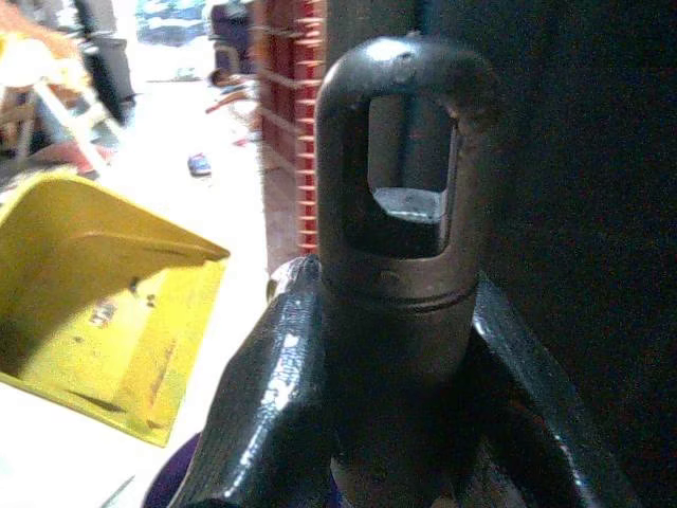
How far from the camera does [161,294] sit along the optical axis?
528 millimetres

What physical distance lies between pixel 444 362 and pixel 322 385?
0.058 feet

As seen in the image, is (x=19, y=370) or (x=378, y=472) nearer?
(x=378, y=472)

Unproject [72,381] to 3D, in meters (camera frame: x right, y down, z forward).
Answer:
(-0.278, 0.131, 0.444)

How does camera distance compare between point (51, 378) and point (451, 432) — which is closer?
point (451, 432)

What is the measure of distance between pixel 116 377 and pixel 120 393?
0.018 metres

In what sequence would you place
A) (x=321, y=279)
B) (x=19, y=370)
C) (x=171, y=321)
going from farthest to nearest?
(x=171, y=321) → (x=19, y=370) → (x=321, y=279)

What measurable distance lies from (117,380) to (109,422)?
4.7cm

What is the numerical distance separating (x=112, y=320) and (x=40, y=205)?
0.145 metres

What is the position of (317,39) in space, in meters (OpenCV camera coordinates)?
(-0.020, -0.195, 0.385)

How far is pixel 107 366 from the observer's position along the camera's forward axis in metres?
0.467

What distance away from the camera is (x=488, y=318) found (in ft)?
0.213

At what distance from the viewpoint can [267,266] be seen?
0.657 m

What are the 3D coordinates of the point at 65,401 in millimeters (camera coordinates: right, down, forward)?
(-273, 145, 424)

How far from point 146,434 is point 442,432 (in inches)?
18.51

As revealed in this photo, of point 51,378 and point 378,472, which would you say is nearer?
point 378,472

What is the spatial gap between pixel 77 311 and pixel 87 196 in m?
0.131

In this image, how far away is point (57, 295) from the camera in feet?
1.579

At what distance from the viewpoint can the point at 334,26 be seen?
0.377 metres

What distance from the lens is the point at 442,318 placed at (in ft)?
0.190

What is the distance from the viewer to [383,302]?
0.186 ft

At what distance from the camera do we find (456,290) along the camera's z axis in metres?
0.057

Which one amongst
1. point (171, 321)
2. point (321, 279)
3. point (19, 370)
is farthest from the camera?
point (171, 321)
